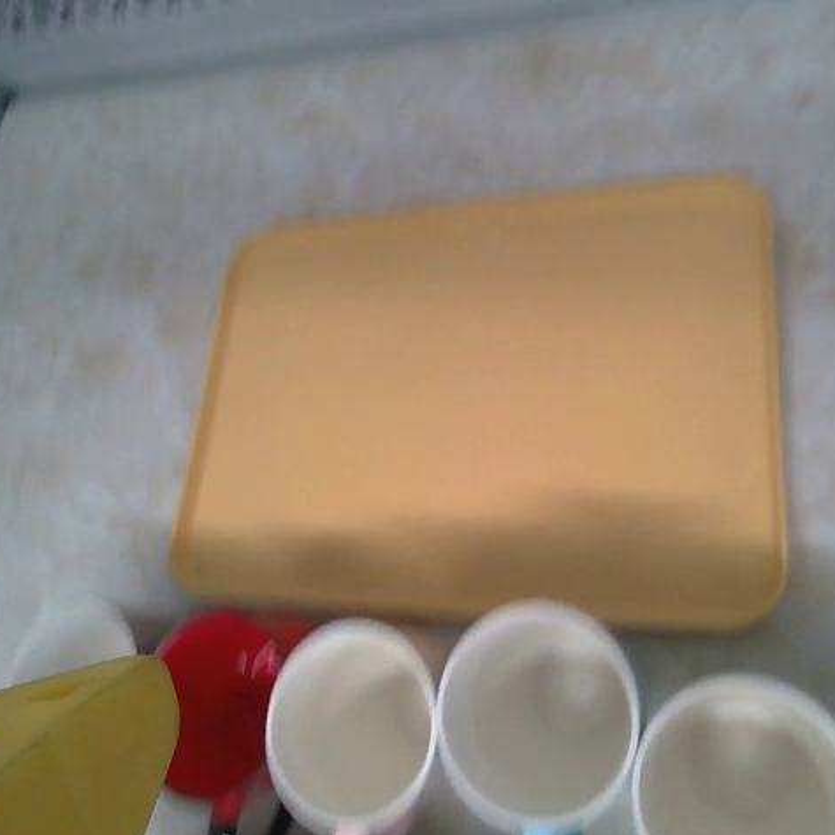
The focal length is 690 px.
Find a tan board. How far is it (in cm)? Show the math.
Position in the image: (480, 405)
Endpoints: (204, 402), (777, 402)
Size in the image = 777 - 204 = 573 px
True size: about 38.1 cm
Distance = focal length * true size / size in the image = 690 * 38.1 / 573 = 45.9 cm
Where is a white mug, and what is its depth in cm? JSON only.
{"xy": [538, 698], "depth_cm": 36.4}
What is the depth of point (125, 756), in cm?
8.2
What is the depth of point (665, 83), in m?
0.471
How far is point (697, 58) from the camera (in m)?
0.470
